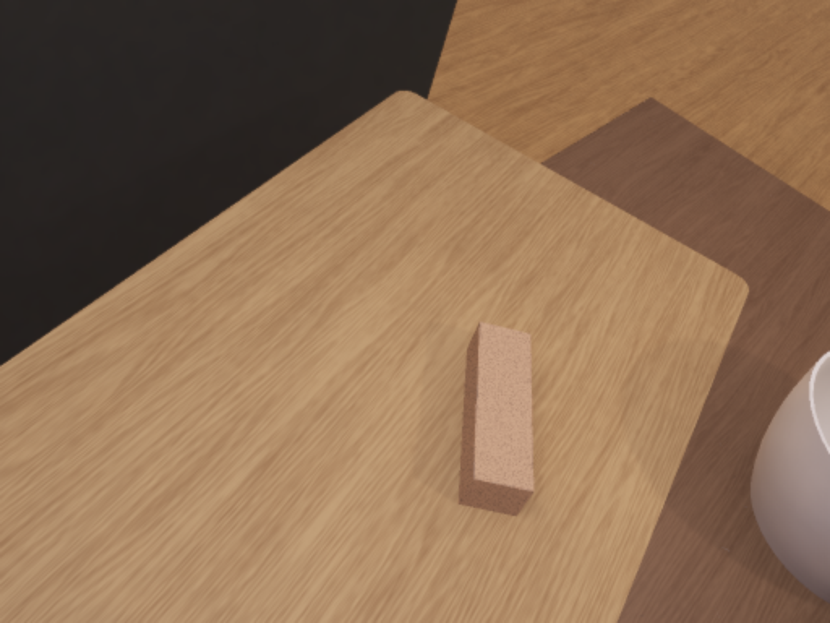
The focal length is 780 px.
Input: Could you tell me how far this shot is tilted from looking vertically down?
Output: roughly 45 deg
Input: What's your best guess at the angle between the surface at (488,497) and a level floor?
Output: roughly 90 deg
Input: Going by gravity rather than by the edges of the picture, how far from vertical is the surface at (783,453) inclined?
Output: roughly 6 deg
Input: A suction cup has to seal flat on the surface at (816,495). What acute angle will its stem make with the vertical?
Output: roughly 86 deg
